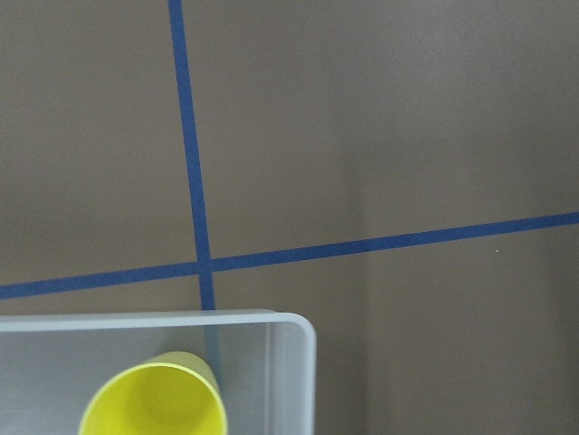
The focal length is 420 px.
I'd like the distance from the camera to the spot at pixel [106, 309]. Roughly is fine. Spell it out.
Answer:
thirty-one centimetres
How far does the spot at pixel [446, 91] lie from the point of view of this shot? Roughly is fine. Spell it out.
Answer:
thirty-six centimetres
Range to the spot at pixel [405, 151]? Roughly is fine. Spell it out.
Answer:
thirty-five centimetres
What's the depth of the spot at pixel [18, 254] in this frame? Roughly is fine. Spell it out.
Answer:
thirty centimetres
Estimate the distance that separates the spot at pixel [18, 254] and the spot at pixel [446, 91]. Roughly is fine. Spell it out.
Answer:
thirty-six centimetres
